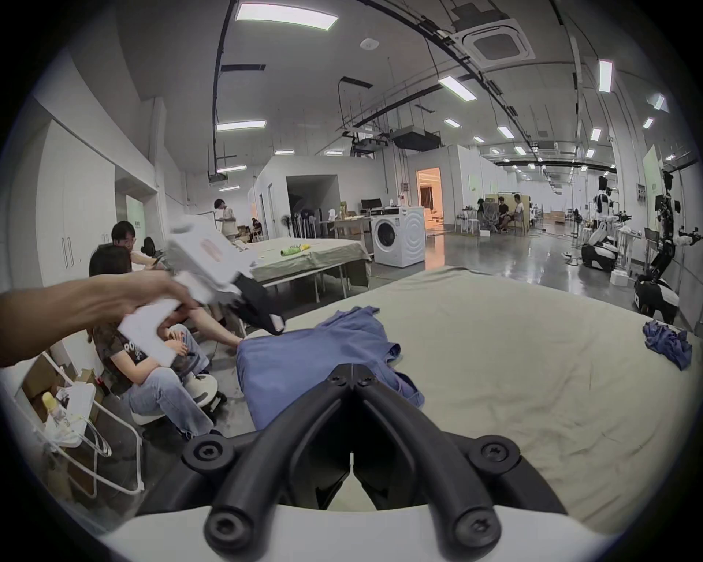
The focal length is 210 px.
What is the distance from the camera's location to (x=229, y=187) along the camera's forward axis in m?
7.688

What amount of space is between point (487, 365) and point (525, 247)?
4.900 metres

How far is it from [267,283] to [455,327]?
3.799 feet

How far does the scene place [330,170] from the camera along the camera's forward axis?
652.4 cm

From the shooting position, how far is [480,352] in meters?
0.433

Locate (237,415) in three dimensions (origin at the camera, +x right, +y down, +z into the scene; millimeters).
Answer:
(-535, 625, 750)

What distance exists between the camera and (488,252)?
3.536 metres

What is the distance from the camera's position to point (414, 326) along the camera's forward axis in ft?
1.982

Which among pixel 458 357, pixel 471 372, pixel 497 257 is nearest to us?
pixel 471 372

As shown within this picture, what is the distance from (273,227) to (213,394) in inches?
269.10

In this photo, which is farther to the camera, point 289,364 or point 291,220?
point 291,220

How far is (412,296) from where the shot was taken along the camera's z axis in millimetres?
828

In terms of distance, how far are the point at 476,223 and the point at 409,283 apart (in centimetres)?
597.8

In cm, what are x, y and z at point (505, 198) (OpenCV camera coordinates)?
(490.1, -265.1, 509.6)

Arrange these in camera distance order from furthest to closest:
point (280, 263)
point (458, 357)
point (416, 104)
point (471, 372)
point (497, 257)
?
point (416, 104) > point (497, 257) > point (280, 263) > point (458, 357) > point (471, 372)

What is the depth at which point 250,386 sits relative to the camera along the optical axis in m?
0.393

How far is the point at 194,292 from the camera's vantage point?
243 millimetres

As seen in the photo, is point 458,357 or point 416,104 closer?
point 458,357

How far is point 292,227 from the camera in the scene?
627.8 centimetres

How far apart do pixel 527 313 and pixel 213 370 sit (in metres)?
1.657

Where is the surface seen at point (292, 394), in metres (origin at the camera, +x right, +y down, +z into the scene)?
(-0.121, 0.229, 0.373)

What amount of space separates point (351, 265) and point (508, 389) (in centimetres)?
165.2

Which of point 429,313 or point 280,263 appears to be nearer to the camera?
point 429,313
